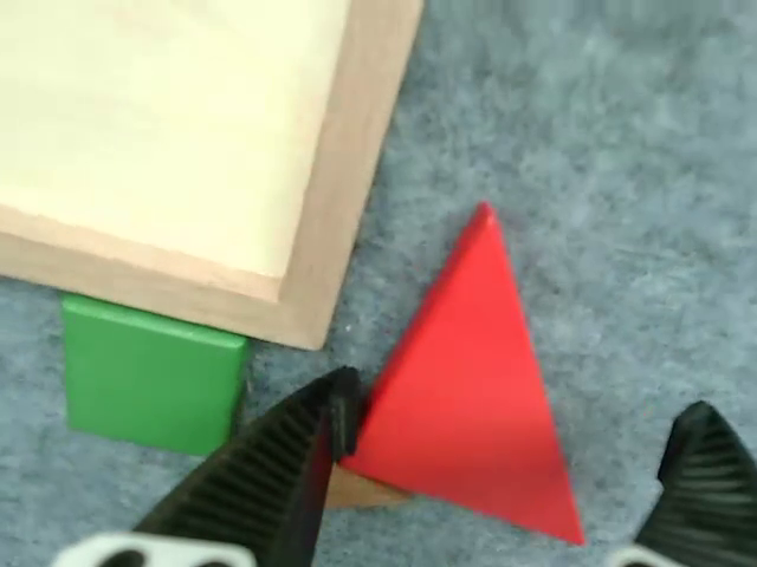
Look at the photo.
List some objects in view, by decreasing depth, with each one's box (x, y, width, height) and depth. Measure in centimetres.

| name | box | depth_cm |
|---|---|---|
| red triangular block | [343, 204, 240, 341] | 11.5 |
| green block | [63, 294, 184, 161] | 11.1 |
| wooden tray | [0, 0, 422, 348] | 9.6 |

